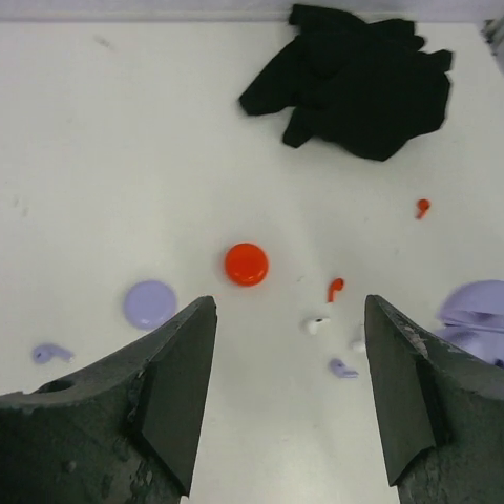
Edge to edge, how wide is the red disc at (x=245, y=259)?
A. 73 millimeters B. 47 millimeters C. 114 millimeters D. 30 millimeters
B.
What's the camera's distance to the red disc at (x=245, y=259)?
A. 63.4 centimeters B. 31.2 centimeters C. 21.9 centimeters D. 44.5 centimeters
D.
